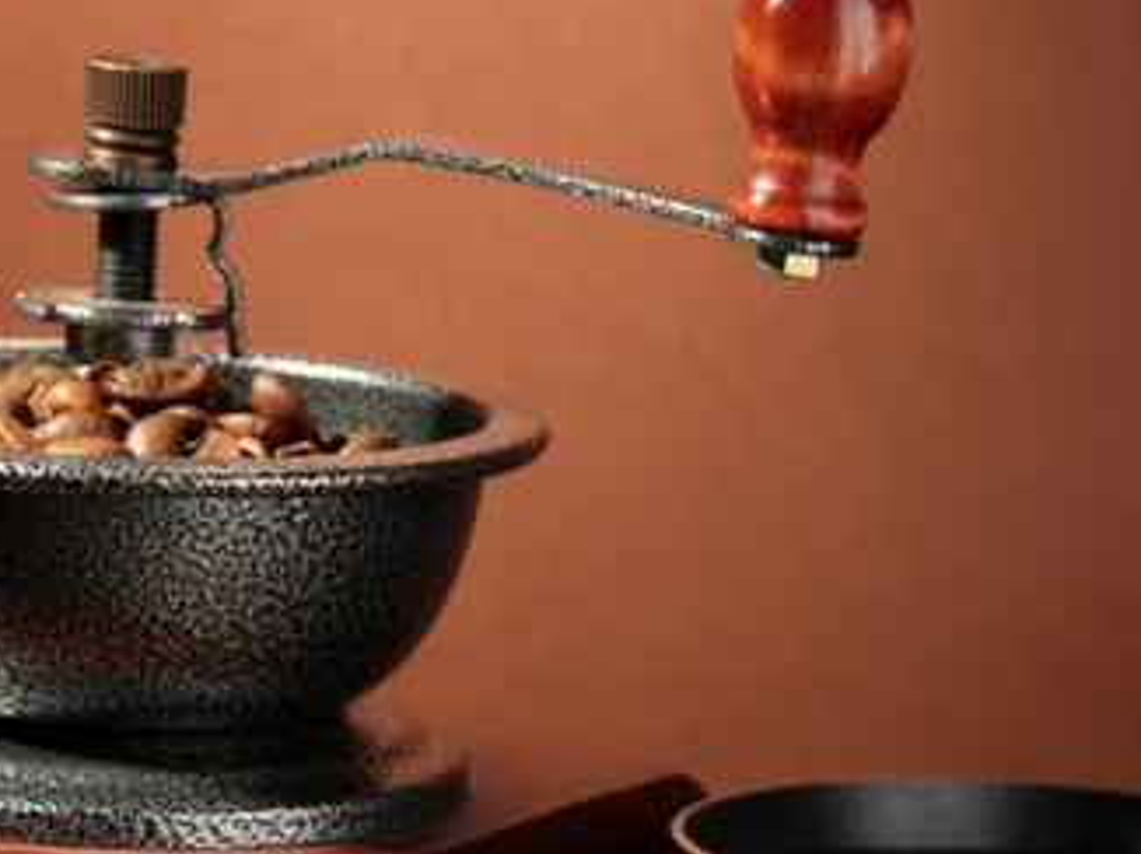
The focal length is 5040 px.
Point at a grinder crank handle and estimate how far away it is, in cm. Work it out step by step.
Pixel: (782, 92)
Endpoints: (19, 302), (908, 71)
Apparent span = √((908 − 19)² + (302 − 71)²) = 919 px
True span ≈ 12.9 cm
Depth = focal length × true span / apparent span = 5040 × 12.9 / 919 = 70.7 cm
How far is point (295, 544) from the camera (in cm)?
72.5
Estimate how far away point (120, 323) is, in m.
0.778
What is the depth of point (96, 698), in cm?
73.7
